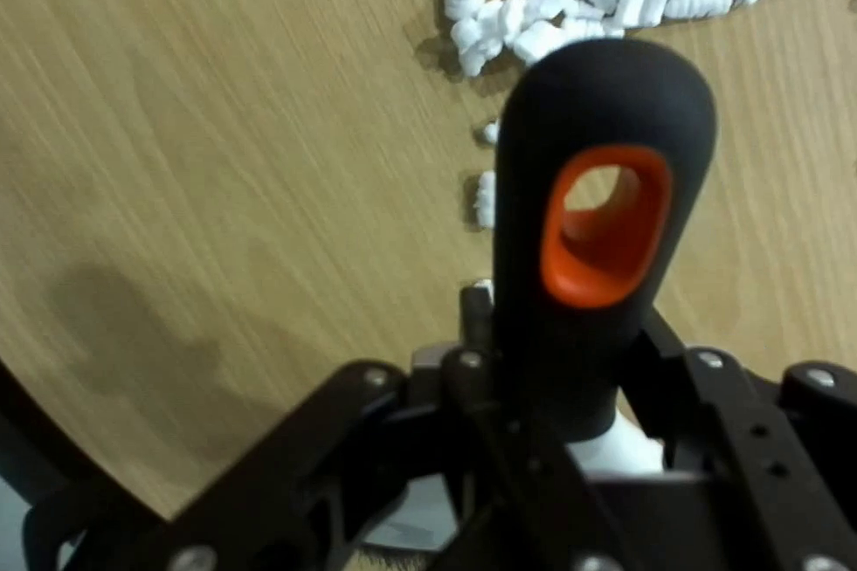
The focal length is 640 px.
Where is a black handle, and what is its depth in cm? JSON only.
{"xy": [603, 92], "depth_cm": 9.8}
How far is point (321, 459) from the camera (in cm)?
9.6
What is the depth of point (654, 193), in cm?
11.1
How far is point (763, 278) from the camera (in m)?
0.35
